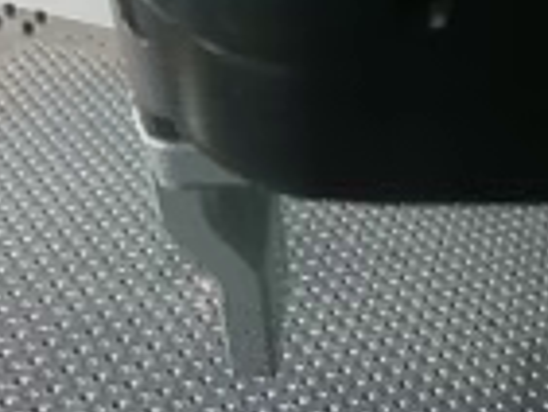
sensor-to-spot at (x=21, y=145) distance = 95.3cm
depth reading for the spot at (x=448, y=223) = 91.9cm
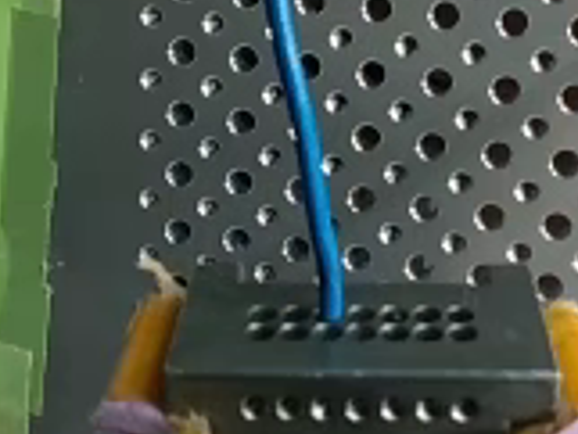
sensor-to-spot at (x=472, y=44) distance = 31.4cm
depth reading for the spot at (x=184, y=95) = 33.9cm
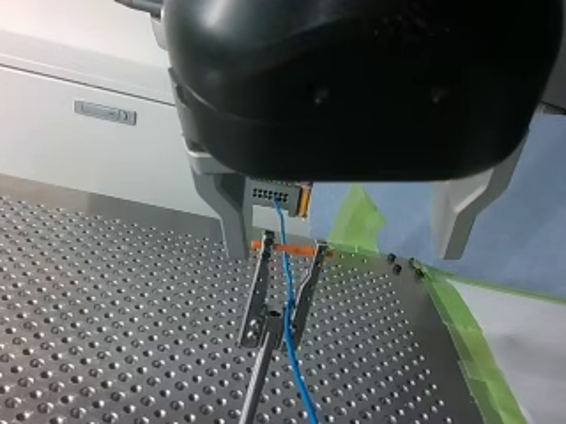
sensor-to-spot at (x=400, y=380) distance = 45.5cm
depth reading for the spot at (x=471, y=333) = 56.5cm
